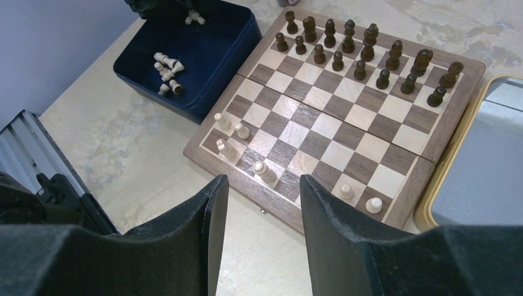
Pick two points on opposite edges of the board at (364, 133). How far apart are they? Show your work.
True size ≈ 28.5 cm
Edges: (240, 69), (433, 169)
Apparent size = sqrt((433 - 240)^2 + (169 - 69)^2) = 217 px
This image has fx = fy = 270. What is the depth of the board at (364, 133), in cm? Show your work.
Depth = focal length * true size / apparent size = 270 * 28.5 / 217 = 35.5 cm
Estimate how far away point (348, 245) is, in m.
0.062
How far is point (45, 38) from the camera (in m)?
0.487
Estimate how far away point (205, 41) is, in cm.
47.3
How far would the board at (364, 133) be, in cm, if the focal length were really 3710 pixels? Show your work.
Depth = focal length * true size / apparent size = 3710 * 28.5 / 217 = 487.3 cm
